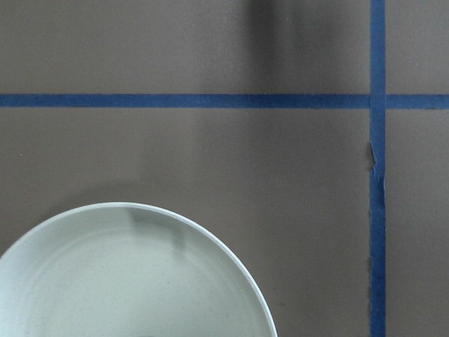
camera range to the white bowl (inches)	9.0
